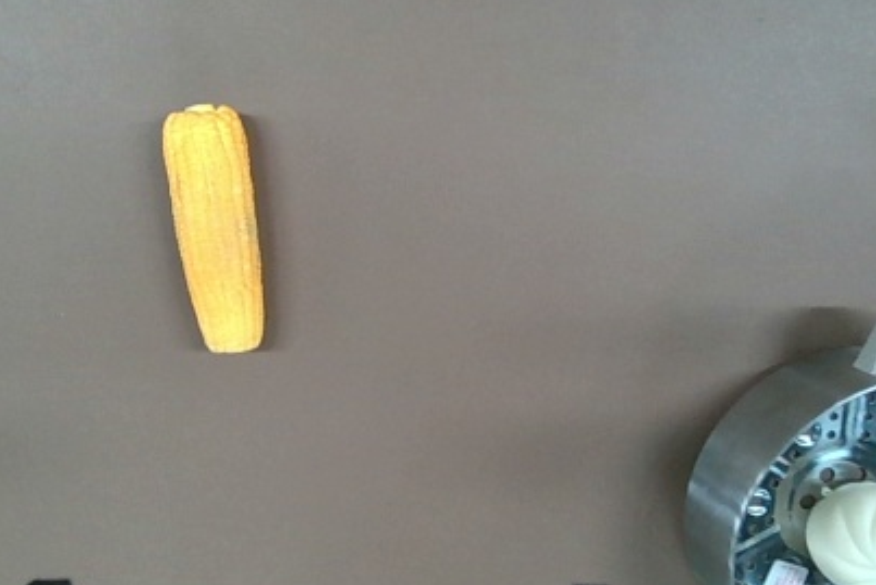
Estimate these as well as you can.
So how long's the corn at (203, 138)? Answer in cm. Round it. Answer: Roughly 15 cm.
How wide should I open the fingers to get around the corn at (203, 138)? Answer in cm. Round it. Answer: Roughly 5 cm.
